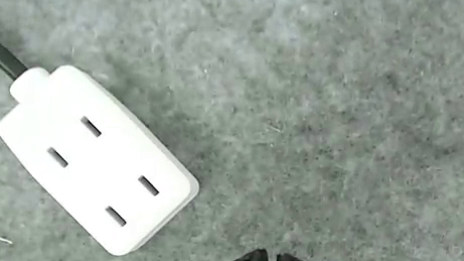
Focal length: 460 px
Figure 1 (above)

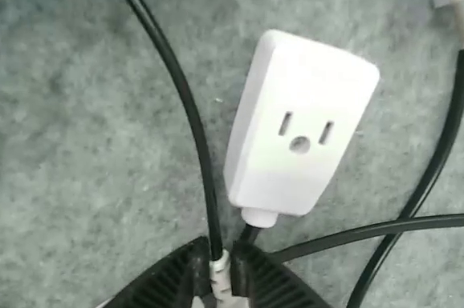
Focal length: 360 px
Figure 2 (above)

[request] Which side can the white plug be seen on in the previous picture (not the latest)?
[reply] Left.
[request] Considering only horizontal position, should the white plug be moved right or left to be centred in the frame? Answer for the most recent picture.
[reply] Left.
